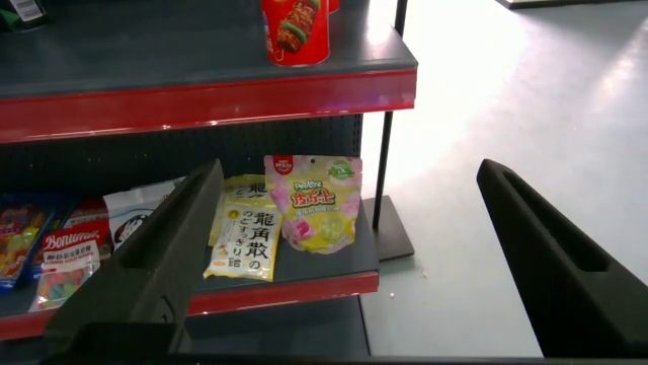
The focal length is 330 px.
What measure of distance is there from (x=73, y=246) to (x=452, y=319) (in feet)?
3.641

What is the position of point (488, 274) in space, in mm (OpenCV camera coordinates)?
(647, 347, 1246)

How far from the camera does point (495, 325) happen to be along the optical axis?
1113mm

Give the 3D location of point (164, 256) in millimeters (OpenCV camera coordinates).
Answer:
(-38, 18, 81)

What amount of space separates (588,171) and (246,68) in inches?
76.62

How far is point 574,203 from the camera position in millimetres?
1501

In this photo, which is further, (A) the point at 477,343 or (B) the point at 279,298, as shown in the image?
(A) the point at 477,343

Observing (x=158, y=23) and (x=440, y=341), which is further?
(x=440, y=341)

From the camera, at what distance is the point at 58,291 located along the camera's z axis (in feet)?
2.023

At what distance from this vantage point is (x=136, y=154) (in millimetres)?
769

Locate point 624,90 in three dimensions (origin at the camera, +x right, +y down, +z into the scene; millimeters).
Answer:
(2007, -603, 2133)

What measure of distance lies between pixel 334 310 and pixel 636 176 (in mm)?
1691

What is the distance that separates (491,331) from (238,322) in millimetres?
836

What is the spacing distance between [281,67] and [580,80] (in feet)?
8.752

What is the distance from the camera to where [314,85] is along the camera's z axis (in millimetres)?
328

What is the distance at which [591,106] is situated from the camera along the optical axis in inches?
78.98

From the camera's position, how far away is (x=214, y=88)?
12.53 inches

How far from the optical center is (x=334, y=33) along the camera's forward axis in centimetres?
38.8

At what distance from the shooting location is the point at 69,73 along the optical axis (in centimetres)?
33.4

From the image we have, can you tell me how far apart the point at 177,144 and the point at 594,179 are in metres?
1.883

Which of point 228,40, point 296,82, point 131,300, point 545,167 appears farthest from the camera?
point 545,167

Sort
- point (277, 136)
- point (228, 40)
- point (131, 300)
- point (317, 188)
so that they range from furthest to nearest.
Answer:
1. point (277, 136)
2. point (317, 188)
3. point (228, 40)
4. point (131, 300)

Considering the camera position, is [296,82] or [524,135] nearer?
[296,82]
